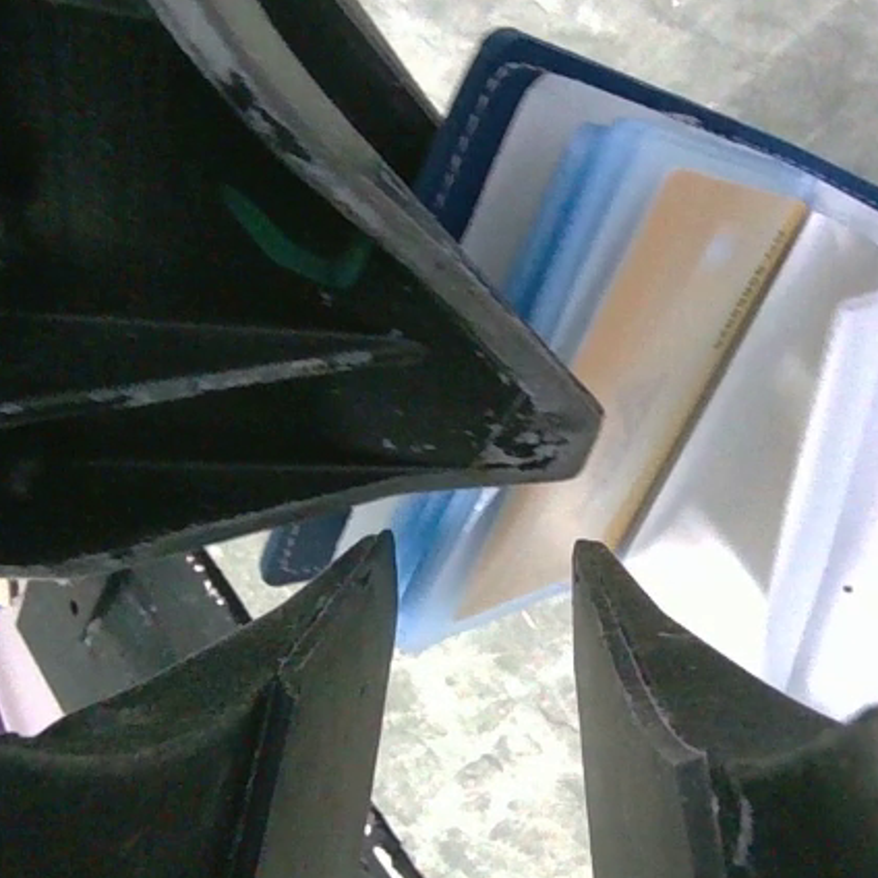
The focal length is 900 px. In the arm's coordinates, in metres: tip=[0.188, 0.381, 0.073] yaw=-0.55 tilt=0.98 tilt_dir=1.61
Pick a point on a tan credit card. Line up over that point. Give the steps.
Tan credit card: pixel (721, 226)
Spot straight below the gripper: (661, 510)
Offset right in the picture ≈ 0.026 m
Offset up in the picture ≈ 0.056 m
Picture right, in the arm's axes = (cos(yaw), sin(yaw)) = (cos(-0.55), sin(-0.55)) = (0.853, -0.523)
Picture up, in the arm's axes = (-sin(yaw), cos(yaw)) = (0.523, 0.853)
Move = offset right × picture right + offset up × picture up = 0.026 × (0.853, -0.523) + 0.056 × (0.523, 0.853) = (0.051, 0.034) m
New position = tip + move = (0.188, 0.381) + (0.051, 0.034) = (0.239, 0.415) m
Length of the move = √(0.051² + 0.034²) = 0.061 m
Lined up already (within 0.02 m)? 0.061 ≥ 0.02, so no
